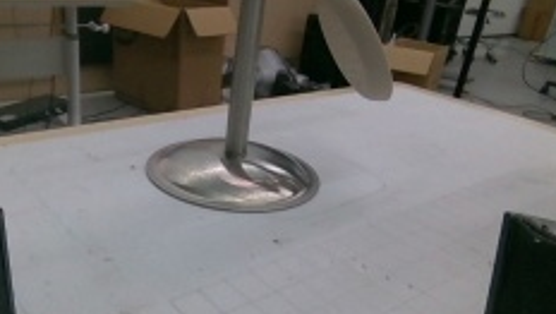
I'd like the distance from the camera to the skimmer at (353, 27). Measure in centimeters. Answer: Approximately 41.1 cm.
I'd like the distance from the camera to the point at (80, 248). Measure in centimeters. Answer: Approximately 31.5 cm.
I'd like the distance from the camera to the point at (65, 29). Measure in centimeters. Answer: Approximately 193.2 cm.
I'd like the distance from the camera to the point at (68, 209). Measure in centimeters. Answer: Approximately 35.7 cm.
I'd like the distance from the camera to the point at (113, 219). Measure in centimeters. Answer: Approximately 35.5 cm.
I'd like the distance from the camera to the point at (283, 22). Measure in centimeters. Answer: Approximately 319.1 cm.
